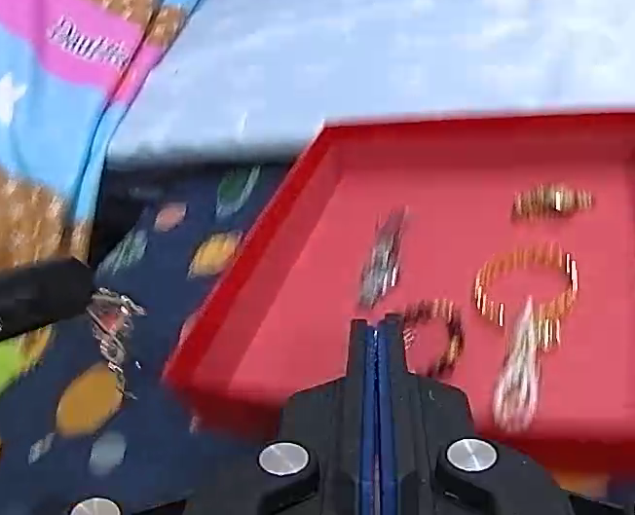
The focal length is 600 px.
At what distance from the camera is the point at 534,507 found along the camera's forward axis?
2.73 inches

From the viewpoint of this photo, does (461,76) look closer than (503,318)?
No

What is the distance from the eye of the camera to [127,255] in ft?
1.594

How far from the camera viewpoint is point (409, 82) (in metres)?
0.480

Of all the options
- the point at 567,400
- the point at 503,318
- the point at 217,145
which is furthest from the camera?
the point at 217,145

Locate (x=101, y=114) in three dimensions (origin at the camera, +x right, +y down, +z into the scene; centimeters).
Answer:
(-22.9, -14.4, 59.4)

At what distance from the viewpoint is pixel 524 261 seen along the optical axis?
344 mm

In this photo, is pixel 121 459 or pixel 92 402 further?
pixel 92 402

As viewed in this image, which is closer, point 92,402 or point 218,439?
point 218,439

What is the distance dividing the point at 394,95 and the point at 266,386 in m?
0.260

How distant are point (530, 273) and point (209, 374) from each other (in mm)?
191

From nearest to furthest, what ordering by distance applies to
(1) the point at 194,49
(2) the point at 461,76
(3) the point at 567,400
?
1. (3) the point at 567,400
2. (2) the point at 461,76
3. (1) the point at 194,49

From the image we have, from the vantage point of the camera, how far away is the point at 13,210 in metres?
0.522

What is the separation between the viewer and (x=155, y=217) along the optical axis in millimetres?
522

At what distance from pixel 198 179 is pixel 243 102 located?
0.081 m

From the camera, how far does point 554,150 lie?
1.260 ft

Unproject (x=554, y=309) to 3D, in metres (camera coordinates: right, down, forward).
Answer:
(0.127, 0.030, 0.309)

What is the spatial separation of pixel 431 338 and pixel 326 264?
100 mm

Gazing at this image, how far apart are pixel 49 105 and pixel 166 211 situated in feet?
0.659

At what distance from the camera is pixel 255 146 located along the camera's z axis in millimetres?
493

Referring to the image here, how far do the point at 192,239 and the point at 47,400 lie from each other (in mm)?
172

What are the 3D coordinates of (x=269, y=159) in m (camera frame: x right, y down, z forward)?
(-0.041, -0.081, 0.498)

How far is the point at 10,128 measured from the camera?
556mm
